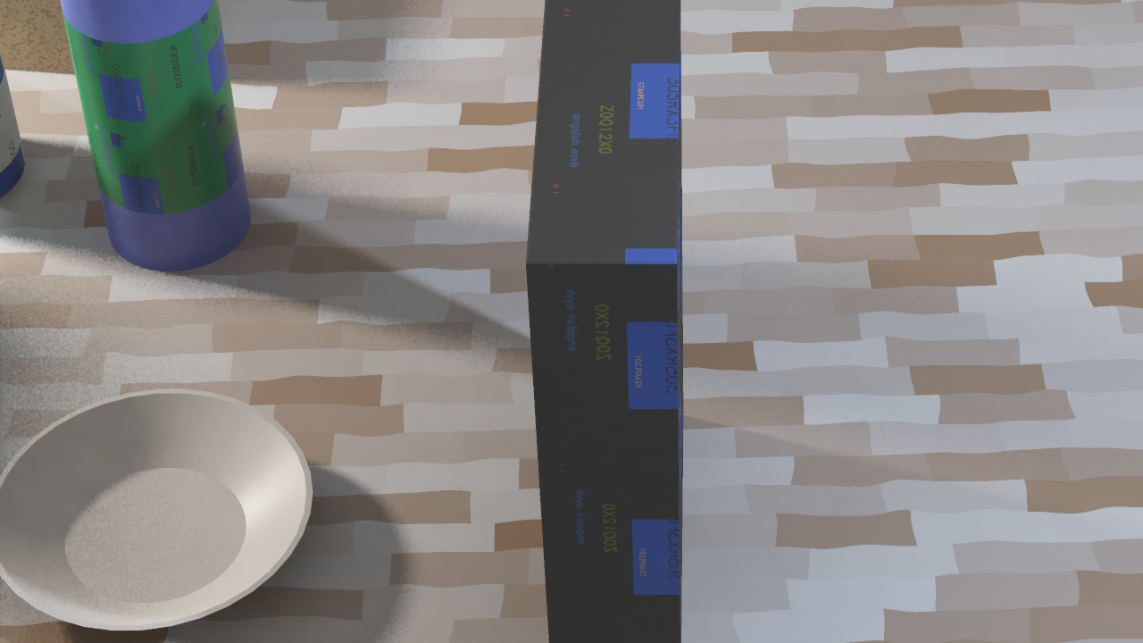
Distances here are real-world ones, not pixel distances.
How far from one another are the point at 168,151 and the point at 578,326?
0.403m

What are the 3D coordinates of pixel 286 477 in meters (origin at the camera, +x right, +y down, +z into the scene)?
(-0.135, 0.074, 1.263)

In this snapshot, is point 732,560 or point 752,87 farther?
point 752,87

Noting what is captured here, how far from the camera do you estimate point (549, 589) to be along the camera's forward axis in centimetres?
111.3

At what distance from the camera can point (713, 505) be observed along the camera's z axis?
1266 millimetres

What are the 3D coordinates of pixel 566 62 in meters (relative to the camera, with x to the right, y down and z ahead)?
(-0.002, -0.104, 1.071)

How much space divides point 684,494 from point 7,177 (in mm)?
424

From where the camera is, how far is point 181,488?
4.201 feet

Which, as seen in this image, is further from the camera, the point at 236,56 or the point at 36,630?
the point at 236,56

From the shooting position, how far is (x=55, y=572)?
1238 millimetres

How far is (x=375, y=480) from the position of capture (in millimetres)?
1285

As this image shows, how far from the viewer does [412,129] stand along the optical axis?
1.476m

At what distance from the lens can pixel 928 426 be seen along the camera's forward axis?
1.299 metres

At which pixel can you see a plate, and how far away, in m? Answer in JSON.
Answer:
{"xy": [151, 509], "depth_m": 1.271}

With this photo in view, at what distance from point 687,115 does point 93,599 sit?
448 millimetres

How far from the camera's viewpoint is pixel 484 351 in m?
1.347

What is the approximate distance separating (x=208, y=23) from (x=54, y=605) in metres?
0.300

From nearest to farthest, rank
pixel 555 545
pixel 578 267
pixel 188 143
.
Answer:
pixel 578 267, pixel 555 545, pixel 188 143
